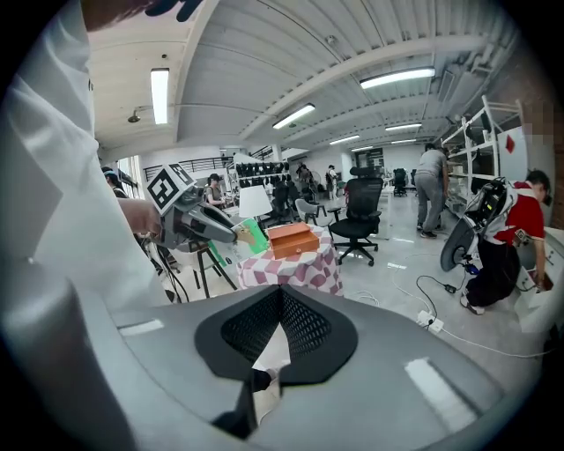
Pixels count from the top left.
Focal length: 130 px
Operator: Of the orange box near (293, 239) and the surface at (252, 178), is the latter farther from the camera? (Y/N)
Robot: Y
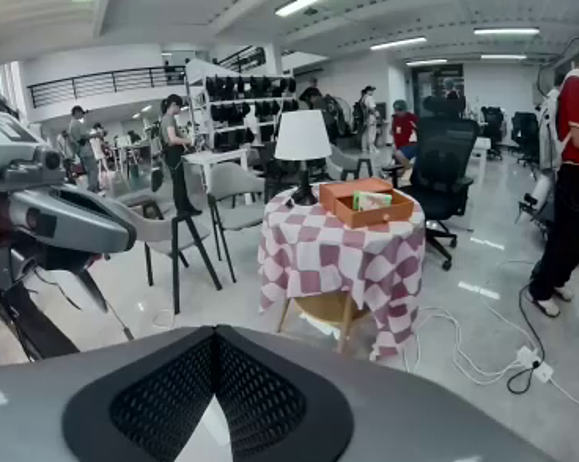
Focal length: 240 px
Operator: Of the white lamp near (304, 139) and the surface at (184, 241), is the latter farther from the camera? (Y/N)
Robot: Y
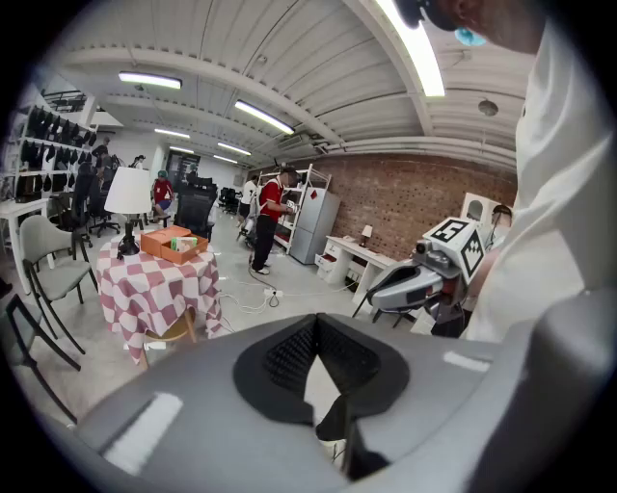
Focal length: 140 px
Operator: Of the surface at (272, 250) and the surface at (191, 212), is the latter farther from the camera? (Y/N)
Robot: N
